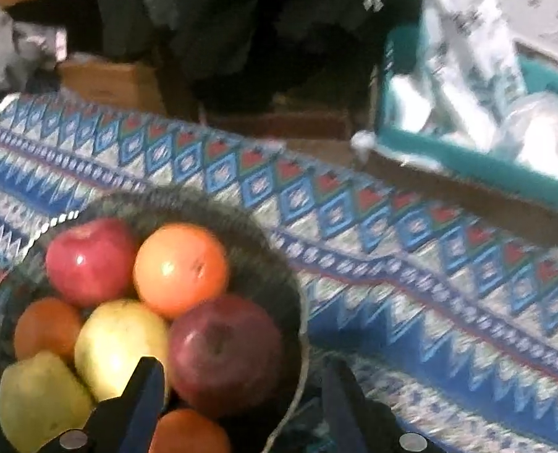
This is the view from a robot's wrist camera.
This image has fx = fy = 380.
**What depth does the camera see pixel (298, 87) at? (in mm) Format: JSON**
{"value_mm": 787}

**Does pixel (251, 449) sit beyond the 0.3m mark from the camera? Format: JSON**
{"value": false}

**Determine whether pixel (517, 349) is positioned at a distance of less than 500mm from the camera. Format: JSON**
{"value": true}

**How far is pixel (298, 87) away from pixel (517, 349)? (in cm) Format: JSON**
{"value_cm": 68.5}

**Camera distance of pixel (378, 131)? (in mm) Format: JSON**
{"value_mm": 427}

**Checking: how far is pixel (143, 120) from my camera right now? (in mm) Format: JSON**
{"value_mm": 378}

